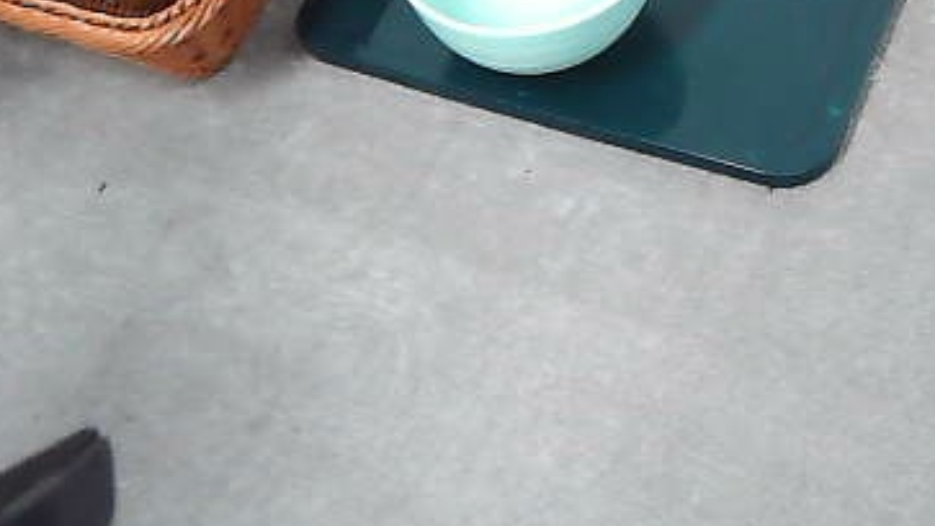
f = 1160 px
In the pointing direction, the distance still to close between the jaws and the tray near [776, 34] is 40 centimetres.
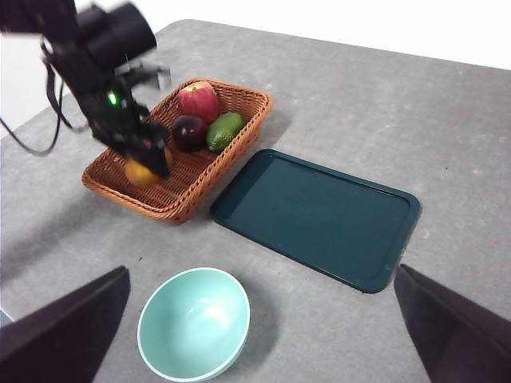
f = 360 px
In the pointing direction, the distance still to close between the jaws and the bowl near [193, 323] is 24 centimetres.
